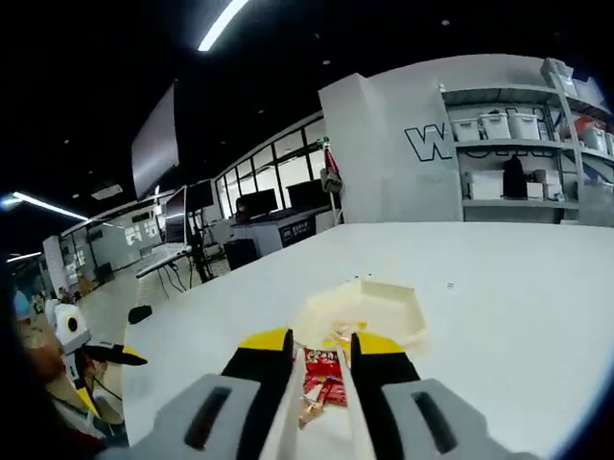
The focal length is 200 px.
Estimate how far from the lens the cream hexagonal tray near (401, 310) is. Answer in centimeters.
31.4
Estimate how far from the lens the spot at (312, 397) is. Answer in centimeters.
18.9
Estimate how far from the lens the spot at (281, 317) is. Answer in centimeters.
38.0
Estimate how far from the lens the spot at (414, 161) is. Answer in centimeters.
216.0
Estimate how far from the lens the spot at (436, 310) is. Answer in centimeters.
29.3
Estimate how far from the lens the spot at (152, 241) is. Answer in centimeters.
438.3
